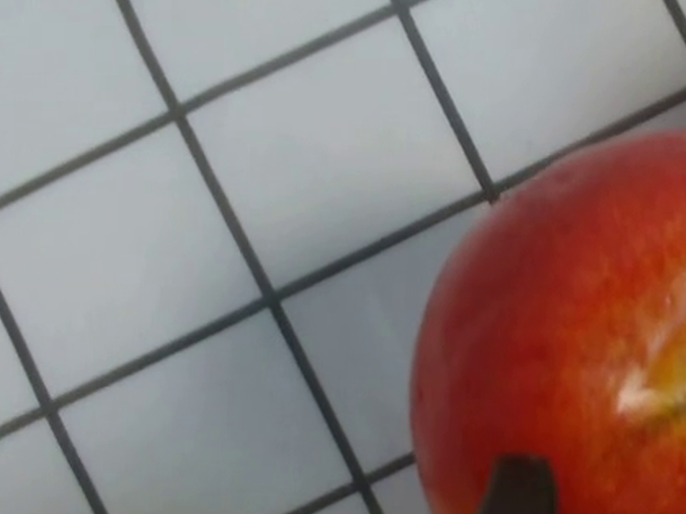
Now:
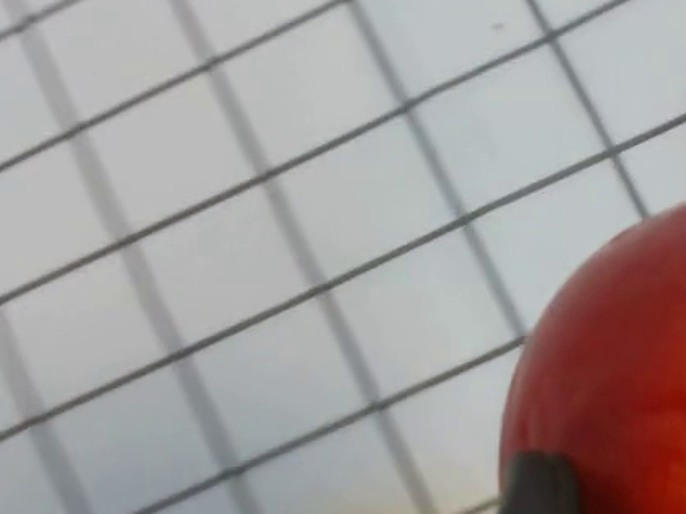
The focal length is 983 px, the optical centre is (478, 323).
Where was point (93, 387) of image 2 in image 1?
out of view
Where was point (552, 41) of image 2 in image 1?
out of view
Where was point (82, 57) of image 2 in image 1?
out of view
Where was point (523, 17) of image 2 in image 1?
out of view
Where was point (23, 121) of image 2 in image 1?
out of view
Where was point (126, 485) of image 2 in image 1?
out of view
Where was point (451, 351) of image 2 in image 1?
[155, 299]
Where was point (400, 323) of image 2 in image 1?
[78, 259]
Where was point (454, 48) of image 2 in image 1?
out of view
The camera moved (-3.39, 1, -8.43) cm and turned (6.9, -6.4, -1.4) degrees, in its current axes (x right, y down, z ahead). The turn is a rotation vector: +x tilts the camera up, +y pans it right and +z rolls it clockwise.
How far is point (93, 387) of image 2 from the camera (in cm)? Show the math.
In image 1: out of view, so can't triangulate
Estimated depth ≈ 30.0 cm
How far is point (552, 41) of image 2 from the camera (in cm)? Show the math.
In image 1: out of view, so can't triangulate
Estimated depth ≈ 29.1 cm
